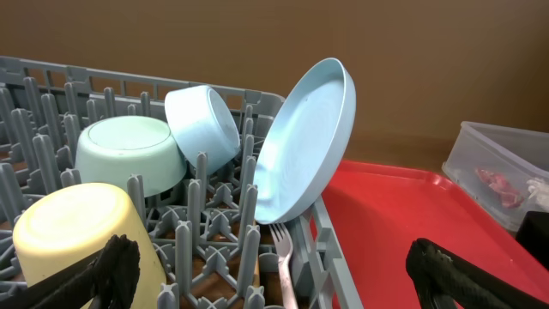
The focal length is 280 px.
Operator: Fingertips to the white fork located at (283, 252), what's the distance? In mm, please. No need to be exact. Tell me briefly.
Robot: Distance is 196 millimetres.
Operator: Is the plate located at (310, 141) on the left or right of the gripper as seen in the photo? Tell me briefly.
Robot: Easy: right.
Operator: How far past the fingertips, in the pointing direction, is the plate located at (310, 141)? In mm, please. No need to be exact. Tell me briefly.
Robot: Around 212 millimetres forward.
